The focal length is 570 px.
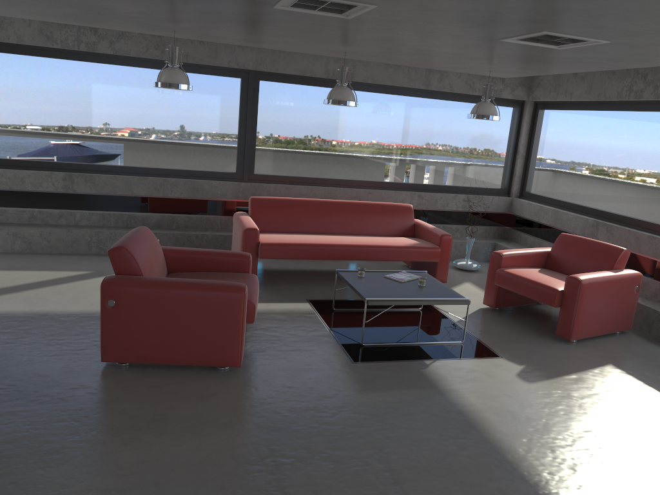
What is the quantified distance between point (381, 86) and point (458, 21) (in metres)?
4.32

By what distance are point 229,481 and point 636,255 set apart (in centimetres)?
559

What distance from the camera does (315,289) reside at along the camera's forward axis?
6593 mm

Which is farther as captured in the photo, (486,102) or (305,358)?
(486,102)

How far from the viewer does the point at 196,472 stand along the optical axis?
3.10 metres

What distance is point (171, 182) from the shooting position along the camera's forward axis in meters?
7.58

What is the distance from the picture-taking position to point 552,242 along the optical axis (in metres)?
8.09

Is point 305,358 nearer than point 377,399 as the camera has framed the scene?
No

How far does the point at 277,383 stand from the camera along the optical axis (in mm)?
4193

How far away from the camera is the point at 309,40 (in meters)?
5.55

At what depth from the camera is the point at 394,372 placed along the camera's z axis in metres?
4.56

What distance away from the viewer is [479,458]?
11.4 ft

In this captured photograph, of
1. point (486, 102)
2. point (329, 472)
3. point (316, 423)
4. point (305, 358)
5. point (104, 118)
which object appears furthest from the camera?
point (104, 118)

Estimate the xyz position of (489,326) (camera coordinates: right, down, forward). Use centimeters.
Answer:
(164, 81, 586)

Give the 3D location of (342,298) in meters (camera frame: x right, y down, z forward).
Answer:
(0.14, 0.57, 6.33)

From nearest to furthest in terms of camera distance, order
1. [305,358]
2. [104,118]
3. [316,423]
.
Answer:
[316,423], [305,358], [104,118]

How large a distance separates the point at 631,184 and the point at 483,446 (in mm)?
4797

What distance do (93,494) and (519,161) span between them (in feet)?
25.6

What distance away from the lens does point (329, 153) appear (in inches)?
324

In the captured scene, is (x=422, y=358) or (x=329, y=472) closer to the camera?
(x=329, y=472)

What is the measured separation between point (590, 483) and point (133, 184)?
620 cm

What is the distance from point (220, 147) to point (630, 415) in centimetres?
577

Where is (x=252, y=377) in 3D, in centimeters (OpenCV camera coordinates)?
(-58, 97, 426)
